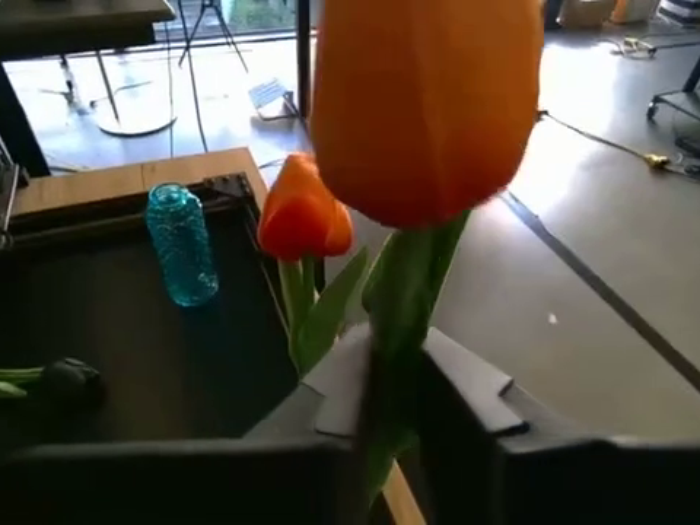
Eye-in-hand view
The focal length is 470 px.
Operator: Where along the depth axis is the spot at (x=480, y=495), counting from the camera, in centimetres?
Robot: 6.5 centimetres
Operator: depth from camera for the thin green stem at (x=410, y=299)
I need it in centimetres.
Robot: 8.8 centimetres
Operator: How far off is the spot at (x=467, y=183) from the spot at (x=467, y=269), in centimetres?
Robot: 186.9 centimetres
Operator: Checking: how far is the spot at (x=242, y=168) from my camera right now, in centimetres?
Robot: 72.5 centimetres
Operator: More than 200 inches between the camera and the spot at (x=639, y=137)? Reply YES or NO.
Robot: NO
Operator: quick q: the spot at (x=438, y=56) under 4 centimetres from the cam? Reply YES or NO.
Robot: NO
